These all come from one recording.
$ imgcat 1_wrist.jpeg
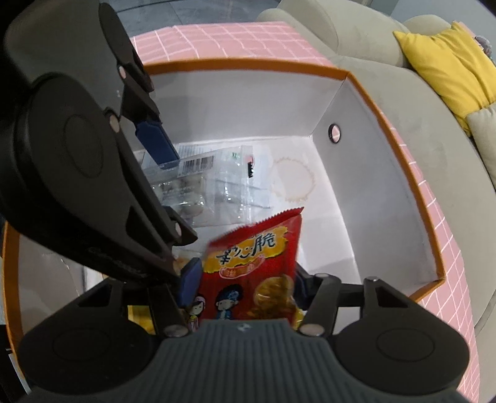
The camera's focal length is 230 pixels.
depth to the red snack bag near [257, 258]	136 mm
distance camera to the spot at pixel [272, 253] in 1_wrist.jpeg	131 mm
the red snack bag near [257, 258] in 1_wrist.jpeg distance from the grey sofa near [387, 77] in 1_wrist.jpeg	582 mm
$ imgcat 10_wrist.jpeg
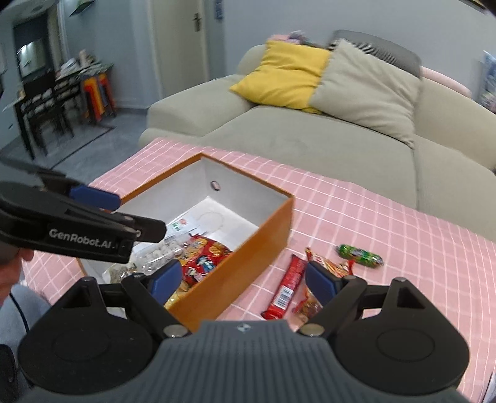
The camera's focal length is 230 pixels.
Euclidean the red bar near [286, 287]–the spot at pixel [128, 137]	1879 mm
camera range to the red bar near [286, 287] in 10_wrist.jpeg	328 mm
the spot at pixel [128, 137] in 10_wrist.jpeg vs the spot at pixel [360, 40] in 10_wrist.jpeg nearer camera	the spot at pixel [360, 40] in 10_wrist.jpeg
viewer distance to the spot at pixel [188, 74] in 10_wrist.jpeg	2321 mm
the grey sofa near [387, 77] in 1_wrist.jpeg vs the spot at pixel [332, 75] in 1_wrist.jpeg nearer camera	the spot at pixel [332, 75] in 1_wrist.jpeg
